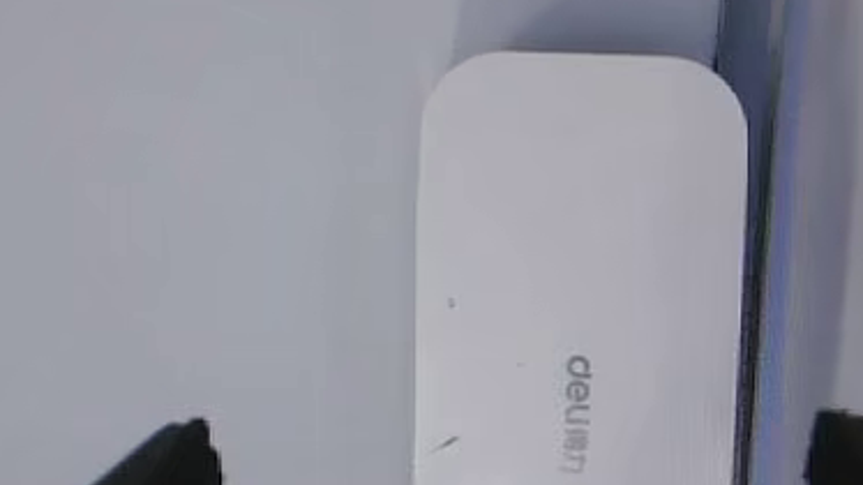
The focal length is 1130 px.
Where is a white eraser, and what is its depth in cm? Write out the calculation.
Location: (580, 176)
Edges: (418, 378), (734, 388)
Apparent span = sqrt((734 - 418)^2 + (388 - 378)^2) = 316 px
True span ≈ 6.1 cm
Distance = focal length * true span / apparent span = 1130 * 6.1 / 316 = 21.8 cm
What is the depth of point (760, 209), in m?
0.24
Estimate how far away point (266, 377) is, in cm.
24.6
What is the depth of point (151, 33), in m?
0.23
